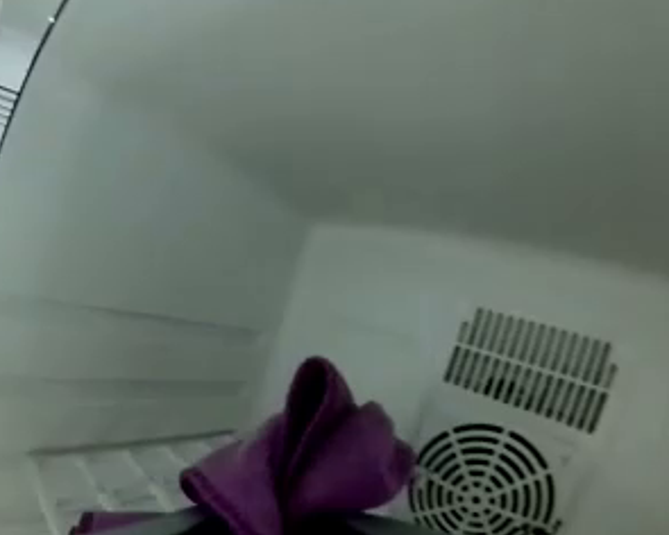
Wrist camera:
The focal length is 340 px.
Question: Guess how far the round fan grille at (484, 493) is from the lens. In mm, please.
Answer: 157 millimeters

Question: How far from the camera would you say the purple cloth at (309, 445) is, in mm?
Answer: 88 millimeters

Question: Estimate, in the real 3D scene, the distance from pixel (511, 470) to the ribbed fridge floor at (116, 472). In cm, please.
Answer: 21.7 centimeters

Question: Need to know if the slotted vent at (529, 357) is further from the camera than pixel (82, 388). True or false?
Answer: true

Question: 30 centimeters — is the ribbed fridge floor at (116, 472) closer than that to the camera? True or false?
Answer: true

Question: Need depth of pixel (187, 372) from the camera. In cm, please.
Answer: 19.8 centimeters

